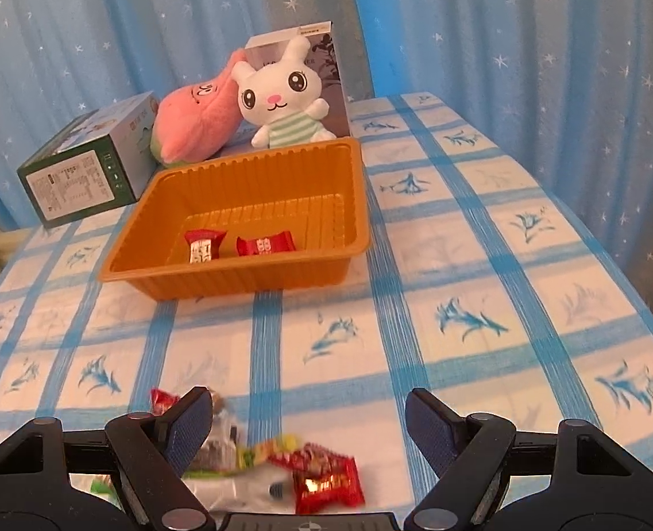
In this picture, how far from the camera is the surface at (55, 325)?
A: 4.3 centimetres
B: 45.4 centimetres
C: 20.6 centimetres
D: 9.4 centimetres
B
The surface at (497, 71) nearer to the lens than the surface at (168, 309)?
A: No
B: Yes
A
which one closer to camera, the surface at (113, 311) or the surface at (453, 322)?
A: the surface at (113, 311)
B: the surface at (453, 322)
B
